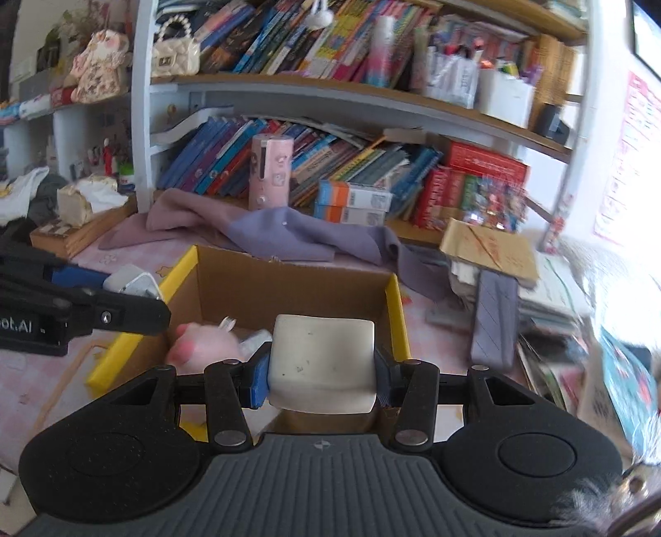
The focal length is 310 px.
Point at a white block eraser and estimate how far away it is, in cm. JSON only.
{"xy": [322, 363], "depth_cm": 12.1}
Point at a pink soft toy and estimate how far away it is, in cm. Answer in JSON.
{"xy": [203, 345], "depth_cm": 24.1}
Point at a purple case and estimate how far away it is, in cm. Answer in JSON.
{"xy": [493, 318], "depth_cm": 40.1}
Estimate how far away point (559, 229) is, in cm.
54.0
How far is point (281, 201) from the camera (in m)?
0.620
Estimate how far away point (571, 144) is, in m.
0.457
